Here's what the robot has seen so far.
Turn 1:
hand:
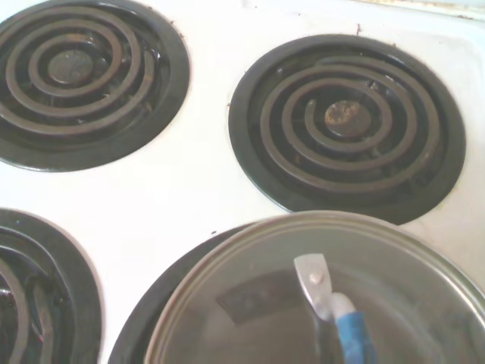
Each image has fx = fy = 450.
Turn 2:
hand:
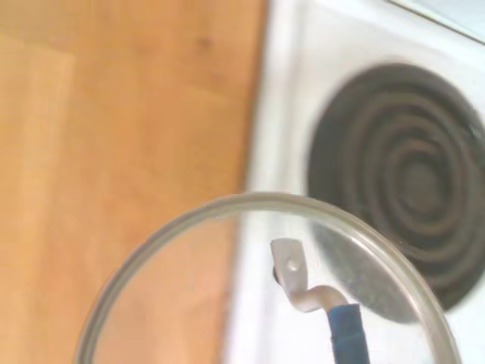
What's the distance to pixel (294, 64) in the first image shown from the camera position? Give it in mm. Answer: 366
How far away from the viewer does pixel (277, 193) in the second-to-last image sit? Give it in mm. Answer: 307
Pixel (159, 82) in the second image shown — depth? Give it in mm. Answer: 283
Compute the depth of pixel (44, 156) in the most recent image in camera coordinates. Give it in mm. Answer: 252
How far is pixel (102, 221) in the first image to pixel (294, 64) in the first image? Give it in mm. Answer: 191
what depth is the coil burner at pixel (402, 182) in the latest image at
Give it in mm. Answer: 335
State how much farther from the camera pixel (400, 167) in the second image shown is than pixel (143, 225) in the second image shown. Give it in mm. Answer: 66
